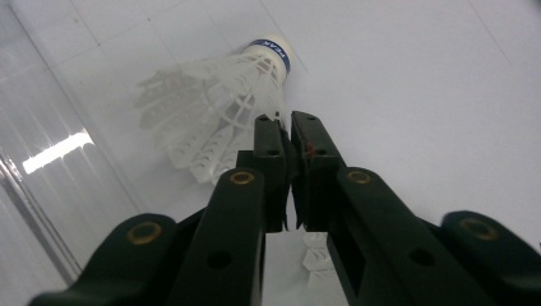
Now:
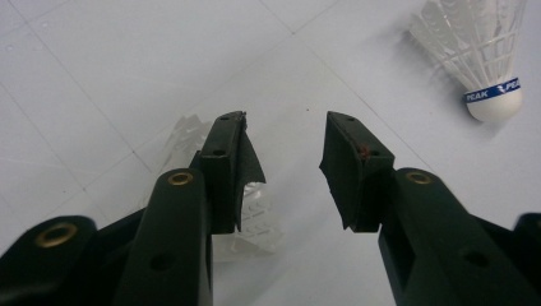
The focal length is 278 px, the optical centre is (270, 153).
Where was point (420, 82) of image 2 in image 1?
out of view
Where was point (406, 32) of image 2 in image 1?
out of view
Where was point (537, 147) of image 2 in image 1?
out of view
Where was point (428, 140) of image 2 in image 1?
[500, 19]
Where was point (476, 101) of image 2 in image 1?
out of view
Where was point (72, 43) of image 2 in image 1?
out of view
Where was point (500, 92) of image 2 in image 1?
out of view
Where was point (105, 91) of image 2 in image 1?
out of view
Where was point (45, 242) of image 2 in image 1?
on the gripper
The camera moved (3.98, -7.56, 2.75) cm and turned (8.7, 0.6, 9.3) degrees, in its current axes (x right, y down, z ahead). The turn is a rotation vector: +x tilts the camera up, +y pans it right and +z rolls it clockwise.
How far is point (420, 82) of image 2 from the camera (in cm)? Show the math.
Same point in image 1: out of view, so can't triangulate
Estimated depth: about 17.9 cm
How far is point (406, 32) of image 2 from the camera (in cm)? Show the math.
Same point in image 1: out of view, so can't triangulate
Estimated depth: about 18.8 cm
